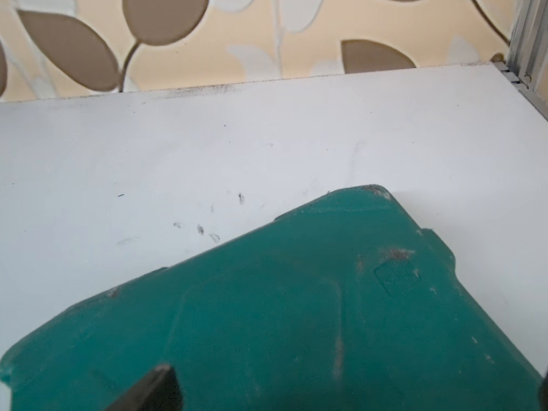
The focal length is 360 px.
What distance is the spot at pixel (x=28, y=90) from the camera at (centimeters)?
It's roughly 48.0 centimeters from the lens.

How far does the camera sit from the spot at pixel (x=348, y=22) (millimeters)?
436 millimeters or so.

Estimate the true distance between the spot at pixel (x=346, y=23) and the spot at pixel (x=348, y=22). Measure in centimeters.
roughly 0.3 centimeters

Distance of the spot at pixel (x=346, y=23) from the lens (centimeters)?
Approximately 43.7 centimeters.

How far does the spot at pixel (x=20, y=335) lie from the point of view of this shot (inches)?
Roughly 10.1 inches from the viewpoint.

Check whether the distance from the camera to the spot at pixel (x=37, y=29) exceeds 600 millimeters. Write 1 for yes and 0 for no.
0

